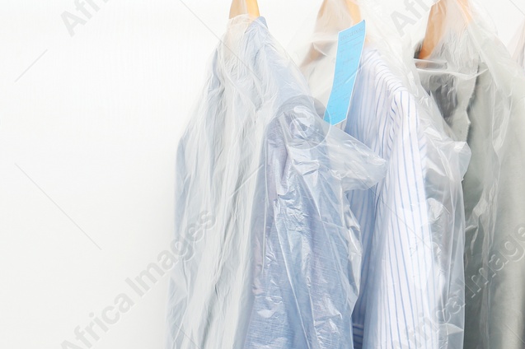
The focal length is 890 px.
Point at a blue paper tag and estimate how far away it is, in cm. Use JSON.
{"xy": [346, 72], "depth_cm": 82.4}
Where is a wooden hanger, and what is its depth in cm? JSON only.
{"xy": [334, 13], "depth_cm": 90.7}
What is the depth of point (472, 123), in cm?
82.3
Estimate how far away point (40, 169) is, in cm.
116.3
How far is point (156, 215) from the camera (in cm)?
116.7
